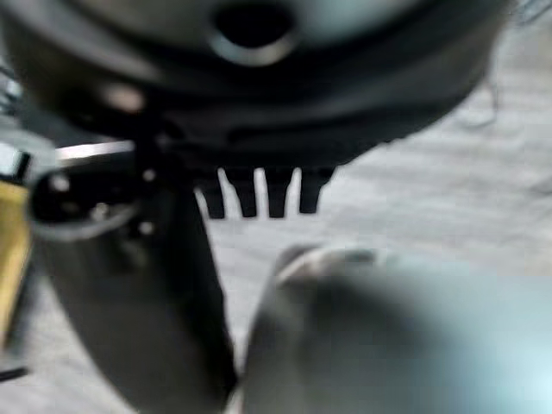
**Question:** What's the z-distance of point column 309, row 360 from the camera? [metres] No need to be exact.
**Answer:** about 0.11 metres

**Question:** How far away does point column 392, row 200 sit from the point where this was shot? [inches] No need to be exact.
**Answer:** about 24 inches

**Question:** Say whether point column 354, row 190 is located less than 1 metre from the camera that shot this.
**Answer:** yes

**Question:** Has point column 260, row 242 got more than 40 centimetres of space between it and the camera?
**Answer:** yes

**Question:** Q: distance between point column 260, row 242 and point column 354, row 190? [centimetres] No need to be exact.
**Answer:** about 27 centimetres

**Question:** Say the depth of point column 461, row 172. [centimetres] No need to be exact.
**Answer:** about 60 centimetres

